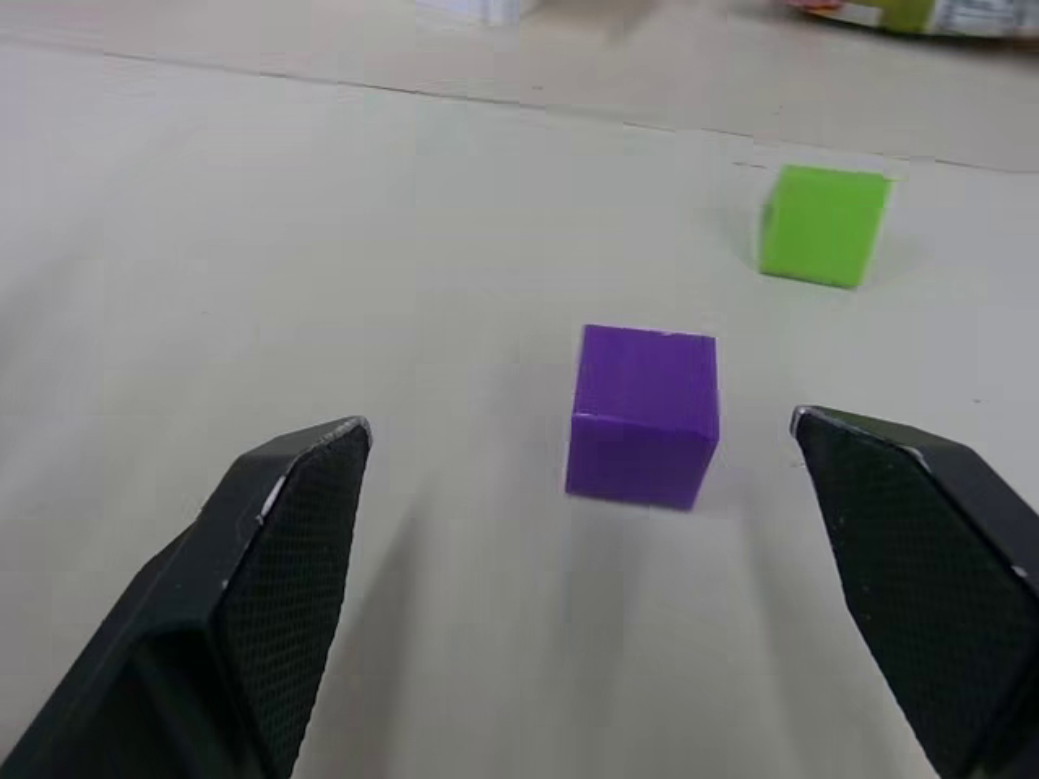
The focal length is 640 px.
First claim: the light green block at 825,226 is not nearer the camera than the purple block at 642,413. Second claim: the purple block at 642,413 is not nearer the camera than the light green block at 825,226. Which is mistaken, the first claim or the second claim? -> the second claim
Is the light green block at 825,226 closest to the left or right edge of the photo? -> right
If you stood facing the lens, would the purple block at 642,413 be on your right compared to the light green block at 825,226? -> yes
